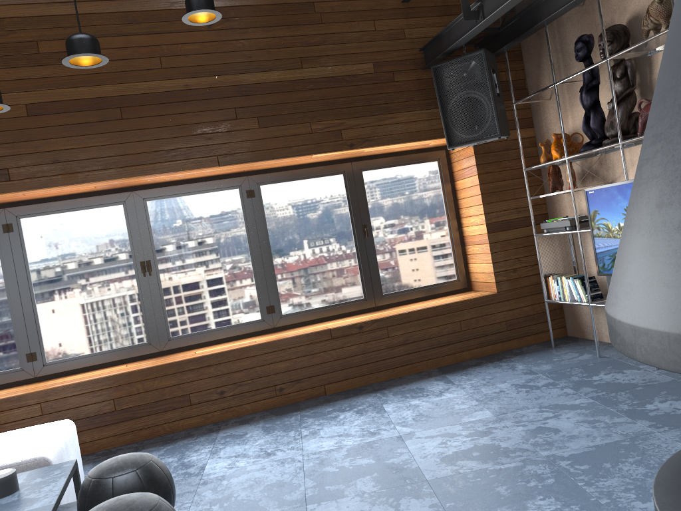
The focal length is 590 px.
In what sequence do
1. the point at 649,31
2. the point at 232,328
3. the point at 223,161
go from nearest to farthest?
the point at 649,31 < the point at 223,161 < the point at 232,328

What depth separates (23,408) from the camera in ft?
13.8

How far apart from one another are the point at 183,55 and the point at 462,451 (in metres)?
3.49

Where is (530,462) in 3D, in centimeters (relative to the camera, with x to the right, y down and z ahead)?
(93, 102, 290)

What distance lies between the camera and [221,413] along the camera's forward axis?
458 cm

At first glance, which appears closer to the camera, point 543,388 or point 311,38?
point 543,388

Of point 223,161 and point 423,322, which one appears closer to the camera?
point 223,161

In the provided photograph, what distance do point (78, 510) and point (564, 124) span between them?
178 inches

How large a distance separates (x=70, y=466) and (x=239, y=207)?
2832 mm

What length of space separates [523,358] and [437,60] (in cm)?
258

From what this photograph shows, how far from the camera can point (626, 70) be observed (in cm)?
412

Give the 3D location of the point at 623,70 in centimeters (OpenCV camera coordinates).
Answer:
(198, -128, 412)

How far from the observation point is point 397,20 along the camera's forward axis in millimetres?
5069

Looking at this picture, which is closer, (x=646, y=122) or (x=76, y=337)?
(x=646, y=122)

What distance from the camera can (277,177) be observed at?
5.20 m

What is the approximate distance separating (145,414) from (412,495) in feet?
8.05

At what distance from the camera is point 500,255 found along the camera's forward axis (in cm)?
529

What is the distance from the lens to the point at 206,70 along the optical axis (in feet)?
15.1

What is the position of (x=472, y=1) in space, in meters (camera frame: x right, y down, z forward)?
(1.18, -2.26, 5.28)

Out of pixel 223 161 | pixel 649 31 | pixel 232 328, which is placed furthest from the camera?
pixel 232 328

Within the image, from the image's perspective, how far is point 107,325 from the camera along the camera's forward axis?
480 cm

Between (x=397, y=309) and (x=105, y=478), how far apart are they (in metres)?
3.24

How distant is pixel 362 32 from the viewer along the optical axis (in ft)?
16.3
